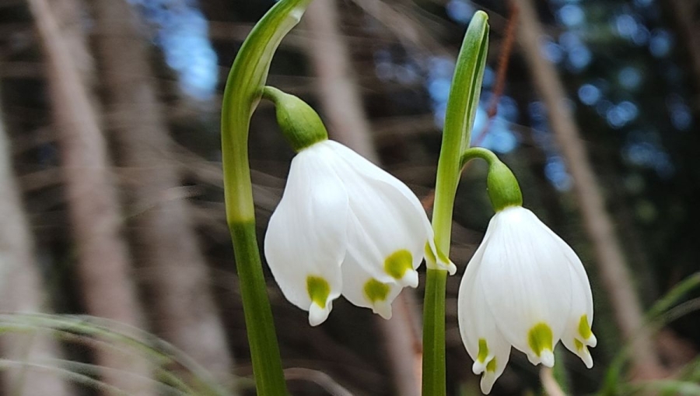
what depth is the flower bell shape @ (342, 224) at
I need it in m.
0.114
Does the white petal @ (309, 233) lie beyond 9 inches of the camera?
no
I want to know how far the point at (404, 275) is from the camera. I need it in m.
0.114
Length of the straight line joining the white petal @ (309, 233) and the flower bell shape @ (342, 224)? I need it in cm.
0.4
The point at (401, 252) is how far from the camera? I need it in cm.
11.5
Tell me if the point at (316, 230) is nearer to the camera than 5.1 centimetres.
no
